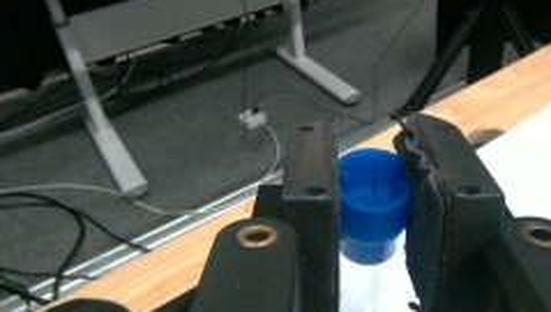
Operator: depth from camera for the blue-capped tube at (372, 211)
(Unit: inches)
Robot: Looks like 3.5 inches.
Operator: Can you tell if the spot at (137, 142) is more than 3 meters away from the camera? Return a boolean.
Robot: False
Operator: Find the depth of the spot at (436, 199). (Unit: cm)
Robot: I'd estimate 7.7 centimeters.
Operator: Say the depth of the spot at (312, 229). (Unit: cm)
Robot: 7.6 centimeters.
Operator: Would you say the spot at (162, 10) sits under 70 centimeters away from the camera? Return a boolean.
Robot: False
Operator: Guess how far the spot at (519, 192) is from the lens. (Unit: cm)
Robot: About 38.7 centimeters from the camera.
